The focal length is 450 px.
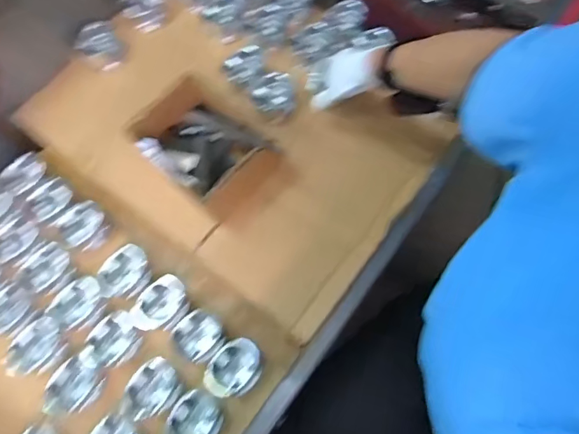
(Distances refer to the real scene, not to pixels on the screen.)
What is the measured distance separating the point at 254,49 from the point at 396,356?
1.863ft

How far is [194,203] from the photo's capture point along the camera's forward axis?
748 mm

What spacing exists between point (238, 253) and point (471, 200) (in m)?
0.36

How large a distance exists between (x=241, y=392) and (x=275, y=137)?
41.4 cm

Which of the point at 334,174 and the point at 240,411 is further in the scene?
the point at 334,174

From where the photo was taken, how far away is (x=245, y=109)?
76.0cm

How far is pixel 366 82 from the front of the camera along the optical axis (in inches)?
25.09

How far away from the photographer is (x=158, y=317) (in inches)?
27.49

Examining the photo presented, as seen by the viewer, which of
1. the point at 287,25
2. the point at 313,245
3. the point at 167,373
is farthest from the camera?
the point at 287,25

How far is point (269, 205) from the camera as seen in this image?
2.508 feet

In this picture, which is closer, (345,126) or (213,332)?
(213,332)

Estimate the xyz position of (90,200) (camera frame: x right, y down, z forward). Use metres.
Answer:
(-0.350, -0.030, 0.789)

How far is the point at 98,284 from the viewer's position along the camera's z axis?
72.5 centimetres

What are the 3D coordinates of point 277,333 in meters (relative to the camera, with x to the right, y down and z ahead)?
(-0.020, 0.185, 0.709)

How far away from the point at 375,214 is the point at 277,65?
31.8cm

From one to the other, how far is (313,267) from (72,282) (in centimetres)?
39.4

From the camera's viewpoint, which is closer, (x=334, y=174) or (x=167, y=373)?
(x=167, y=373)

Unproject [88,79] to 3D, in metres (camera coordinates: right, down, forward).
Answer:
(-0.369, -0.251, 0.820)

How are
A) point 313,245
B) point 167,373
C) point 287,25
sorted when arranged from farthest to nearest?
point 287,25 > point 313,245 > point 167,373

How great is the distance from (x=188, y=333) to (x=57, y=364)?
0.668 ft

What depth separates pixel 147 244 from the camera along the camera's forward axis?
2.531 feet

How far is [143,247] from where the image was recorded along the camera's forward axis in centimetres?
77.0

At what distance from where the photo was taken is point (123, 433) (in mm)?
663
